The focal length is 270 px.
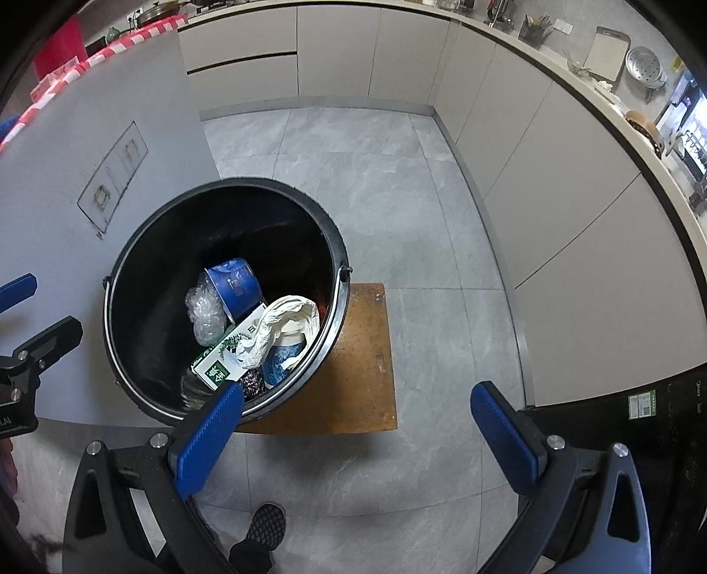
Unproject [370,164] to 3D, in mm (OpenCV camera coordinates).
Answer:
(72, -687, 1202)

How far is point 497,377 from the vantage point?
34.18 inches

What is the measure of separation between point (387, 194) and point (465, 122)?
0.603 metres

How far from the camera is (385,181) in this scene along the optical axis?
1163mm

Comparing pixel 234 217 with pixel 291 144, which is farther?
pixel 291 144

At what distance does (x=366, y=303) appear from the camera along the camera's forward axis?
1.529 ft

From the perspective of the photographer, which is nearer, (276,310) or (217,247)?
(276,310)

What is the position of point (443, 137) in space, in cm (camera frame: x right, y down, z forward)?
(53.6, -102.4, 137.6)

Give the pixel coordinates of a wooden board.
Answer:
(362, 353)

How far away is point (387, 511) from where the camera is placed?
2.206ft

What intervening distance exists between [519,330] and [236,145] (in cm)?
163.9

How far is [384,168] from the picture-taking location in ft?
3.936

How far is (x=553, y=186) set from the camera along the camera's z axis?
0.618 metres

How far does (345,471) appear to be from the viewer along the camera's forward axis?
71.9 centimetres

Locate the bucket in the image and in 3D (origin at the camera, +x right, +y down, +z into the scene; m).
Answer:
[132, 247], at (-0.231, -0.058, 0.205)

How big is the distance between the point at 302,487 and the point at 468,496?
21.94 inches

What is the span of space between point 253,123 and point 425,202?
45.34 inches

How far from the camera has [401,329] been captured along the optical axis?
0.905 meters

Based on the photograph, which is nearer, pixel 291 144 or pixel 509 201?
pixel 509 201

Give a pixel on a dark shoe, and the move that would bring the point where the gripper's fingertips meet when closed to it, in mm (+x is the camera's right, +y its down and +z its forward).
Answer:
[265,526], offset (-270, 621, 437)
